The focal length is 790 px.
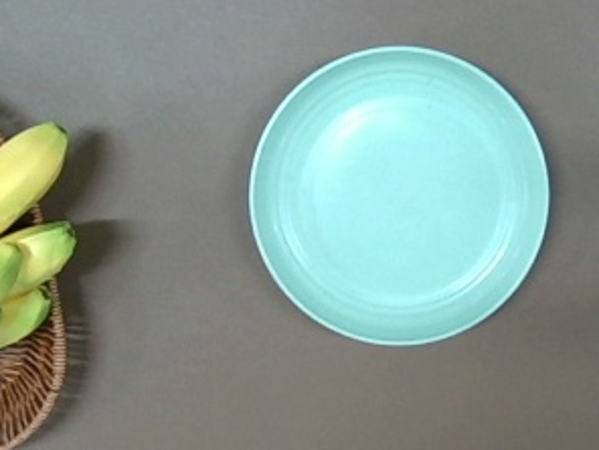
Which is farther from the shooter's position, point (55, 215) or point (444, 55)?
point (55, 215)

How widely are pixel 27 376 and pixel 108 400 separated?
60mm

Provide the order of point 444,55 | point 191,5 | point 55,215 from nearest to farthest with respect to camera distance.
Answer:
point 444,55 → point 191,5 → point 55,215

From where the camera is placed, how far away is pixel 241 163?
21.94 inches

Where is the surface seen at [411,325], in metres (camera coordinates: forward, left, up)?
(0.543, -0.079, -0.071)

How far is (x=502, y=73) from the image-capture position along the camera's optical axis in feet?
1.720

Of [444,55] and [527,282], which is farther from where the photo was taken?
[527,282]

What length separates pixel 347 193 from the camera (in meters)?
0.547

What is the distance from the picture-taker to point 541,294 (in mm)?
544

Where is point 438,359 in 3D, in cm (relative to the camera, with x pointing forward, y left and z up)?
(56.2, -10.2, -9.9)

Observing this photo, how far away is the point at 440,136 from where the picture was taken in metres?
0.532

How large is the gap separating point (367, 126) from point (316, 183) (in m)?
0.052

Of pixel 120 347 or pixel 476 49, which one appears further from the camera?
pixel 120 347

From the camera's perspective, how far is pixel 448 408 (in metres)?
0.567

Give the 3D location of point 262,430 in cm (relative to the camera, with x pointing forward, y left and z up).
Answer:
(58.9, 2.8, -15.6)

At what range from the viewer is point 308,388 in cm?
57.8

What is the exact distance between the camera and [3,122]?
1.884 ft

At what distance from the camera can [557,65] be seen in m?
0.518

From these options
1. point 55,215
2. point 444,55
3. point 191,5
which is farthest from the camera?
point 55,215

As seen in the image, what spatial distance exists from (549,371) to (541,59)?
0.220 metres

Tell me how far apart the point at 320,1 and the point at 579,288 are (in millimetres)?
264

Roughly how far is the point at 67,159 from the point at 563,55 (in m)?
0.346

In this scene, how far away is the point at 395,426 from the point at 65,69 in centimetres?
34.2
